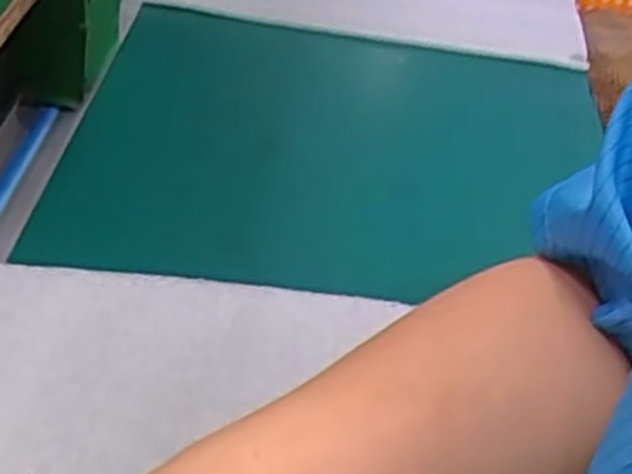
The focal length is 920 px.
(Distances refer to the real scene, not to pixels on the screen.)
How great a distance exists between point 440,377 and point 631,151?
0.099 meters

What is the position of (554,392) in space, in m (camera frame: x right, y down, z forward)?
(0.072, 0.047, 0.277)

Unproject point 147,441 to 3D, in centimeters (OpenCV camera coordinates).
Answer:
(-6.3, 7.7, 34.4)

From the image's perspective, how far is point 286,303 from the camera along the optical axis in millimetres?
401

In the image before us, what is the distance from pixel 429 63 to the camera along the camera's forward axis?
607 mm

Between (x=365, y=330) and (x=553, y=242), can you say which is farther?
(x=365, y=330)

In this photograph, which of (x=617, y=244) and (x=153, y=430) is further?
(x=153, y=430)

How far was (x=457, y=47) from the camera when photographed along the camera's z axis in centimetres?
60.8

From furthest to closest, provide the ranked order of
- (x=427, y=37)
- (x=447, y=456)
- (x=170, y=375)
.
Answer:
1. (x=427, y=37)
2. (x=170, y=375)
3. (x=447, y=456)

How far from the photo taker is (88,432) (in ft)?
1.119

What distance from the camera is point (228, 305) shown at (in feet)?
1.300

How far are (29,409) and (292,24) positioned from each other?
1.155 feet

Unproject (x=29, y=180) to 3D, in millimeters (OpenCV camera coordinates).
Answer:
(-143, -28, 460)

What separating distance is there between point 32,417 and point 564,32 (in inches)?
17.75

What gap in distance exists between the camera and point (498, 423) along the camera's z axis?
10.47 inches

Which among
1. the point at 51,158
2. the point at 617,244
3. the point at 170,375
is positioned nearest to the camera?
the point at 617,244

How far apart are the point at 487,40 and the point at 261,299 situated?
29.8cm

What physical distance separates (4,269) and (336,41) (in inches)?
11.53

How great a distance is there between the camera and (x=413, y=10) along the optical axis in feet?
2.091

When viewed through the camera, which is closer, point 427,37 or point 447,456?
point 447,456

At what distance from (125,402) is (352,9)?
37.0cm

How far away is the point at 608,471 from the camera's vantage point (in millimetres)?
240

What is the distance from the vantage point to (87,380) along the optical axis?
0.356m
